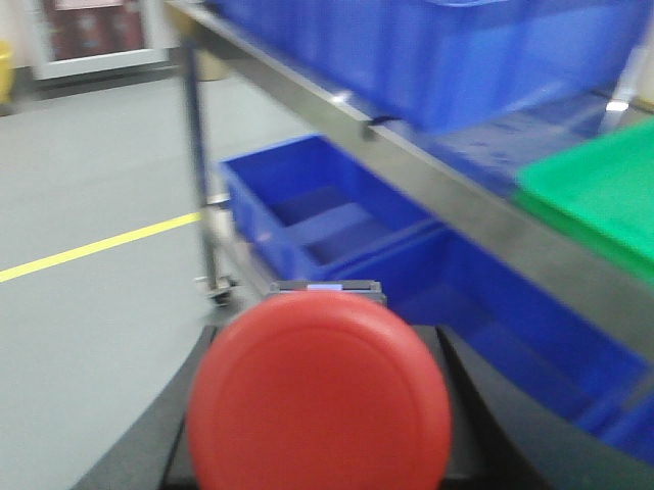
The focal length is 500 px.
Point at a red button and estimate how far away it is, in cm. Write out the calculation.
Position in the image: (319, 393)
Edges: (193, 385), (445, 385)
Size in pixels = 445 - 193 = 252 px
Actual size ≈ 4.0 cm
Depth = focal length · actual size / size in pixels = 500 · 4.0 / 252 = 7.9 cm
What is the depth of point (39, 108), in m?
2.79
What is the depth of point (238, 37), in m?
0.86
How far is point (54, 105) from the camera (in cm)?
282.8
